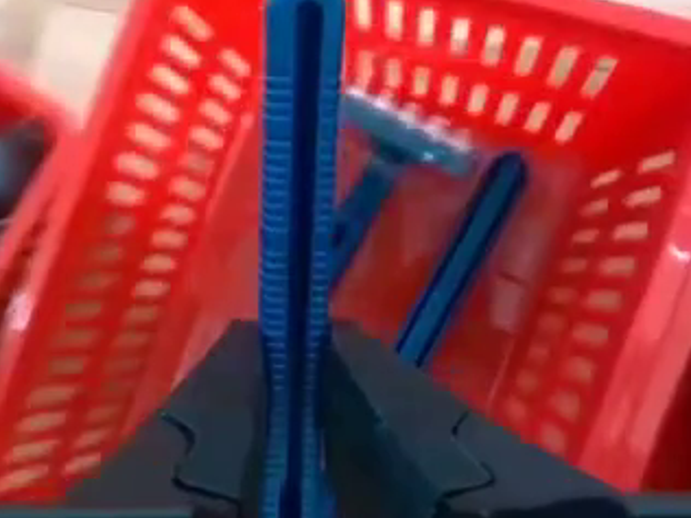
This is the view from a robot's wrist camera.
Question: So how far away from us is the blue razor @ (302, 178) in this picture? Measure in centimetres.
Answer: 9 centimetres.

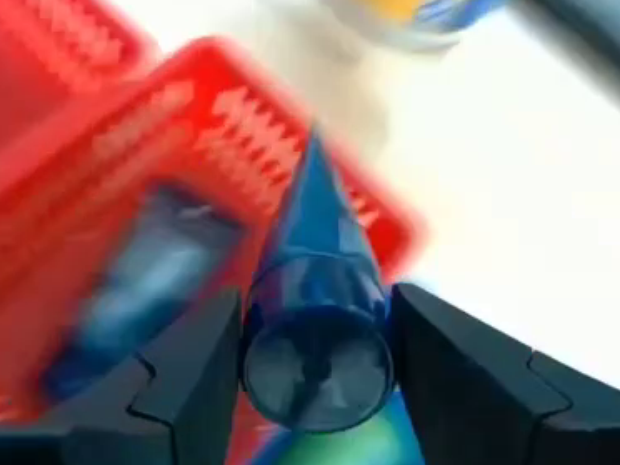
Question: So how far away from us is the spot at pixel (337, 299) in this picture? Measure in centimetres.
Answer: 9 centimetres.

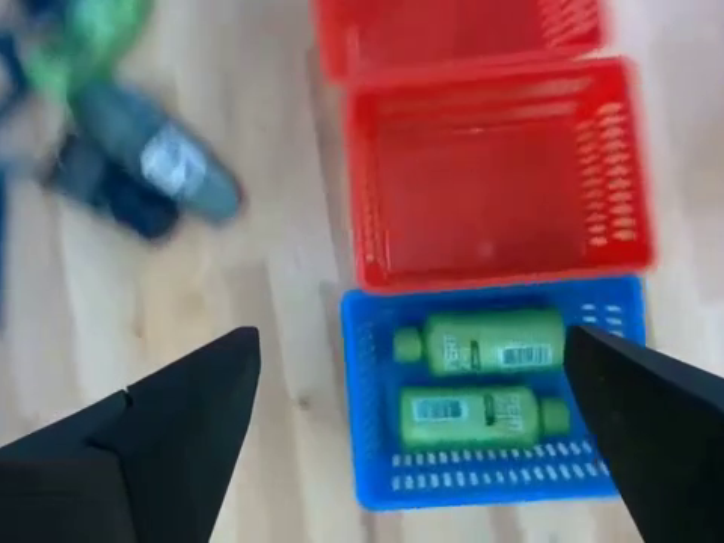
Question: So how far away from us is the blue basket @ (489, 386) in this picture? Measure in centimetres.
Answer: 29 centimetres.

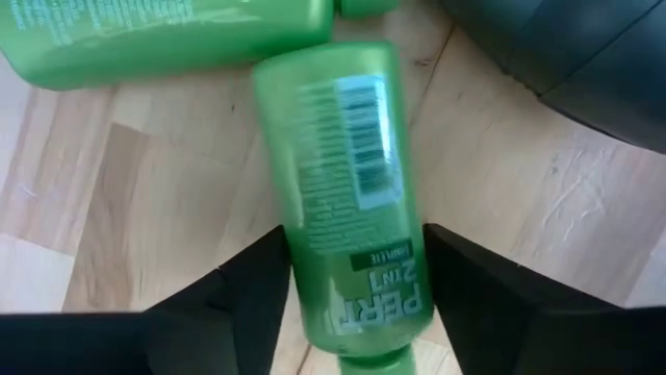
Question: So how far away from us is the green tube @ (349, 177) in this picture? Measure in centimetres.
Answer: 8 centimetres.

